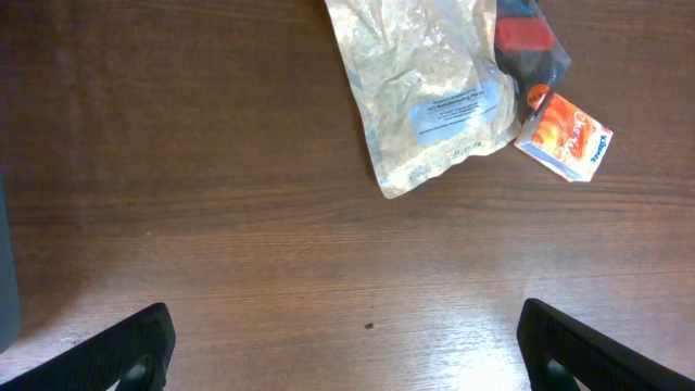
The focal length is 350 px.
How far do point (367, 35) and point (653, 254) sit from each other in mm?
375

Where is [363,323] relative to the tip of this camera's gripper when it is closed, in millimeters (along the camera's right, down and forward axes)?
(14, 82, 227)

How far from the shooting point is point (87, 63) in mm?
270

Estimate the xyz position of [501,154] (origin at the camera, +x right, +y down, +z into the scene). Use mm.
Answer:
(144, -39, 334)

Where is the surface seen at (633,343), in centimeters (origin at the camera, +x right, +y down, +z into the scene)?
(30.7, 15.9, 37.6)

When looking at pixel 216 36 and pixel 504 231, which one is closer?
pixel 216 36

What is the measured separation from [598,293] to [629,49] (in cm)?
25.0

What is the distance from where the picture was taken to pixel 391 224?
32.0cm

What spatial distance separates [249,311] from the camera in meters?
0.30

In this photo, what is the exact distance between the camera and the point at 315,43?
0.978ft

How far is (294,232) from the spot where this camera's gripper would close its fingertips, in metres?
0.22

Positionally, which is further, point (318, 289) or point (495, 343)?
point (495, 343)

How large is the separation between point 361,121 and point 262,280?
163 mm

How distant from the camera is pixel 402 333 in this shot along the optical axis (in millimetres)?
329

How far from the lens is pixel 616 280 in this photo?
0.37 meters

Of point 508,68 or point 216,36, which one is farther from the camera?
point 508,68

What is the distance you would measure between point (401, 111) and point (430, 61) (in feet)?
0.15

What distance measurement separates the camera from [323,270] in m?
0.31

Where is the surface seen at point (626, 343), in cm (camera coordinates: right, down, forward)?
(29.7, 15.8, 37.4)

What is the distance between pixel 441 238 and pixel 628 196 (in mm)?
209

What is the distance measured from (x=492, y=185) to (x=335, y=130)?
15.8 centimetres

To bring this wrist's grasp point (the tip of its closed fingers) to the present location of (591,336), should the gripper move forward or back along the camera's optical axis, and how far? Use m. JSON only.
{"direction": "back", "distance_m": 0.024}

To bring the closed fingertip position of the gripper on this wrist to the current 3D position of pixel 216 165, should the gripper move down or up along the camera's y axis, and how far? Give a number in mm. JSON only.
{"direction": "up", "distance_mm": 59}

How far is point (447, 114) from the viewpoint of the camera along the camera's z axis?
0.28 meters

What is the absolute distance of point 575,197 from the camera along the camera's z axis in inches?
13.80
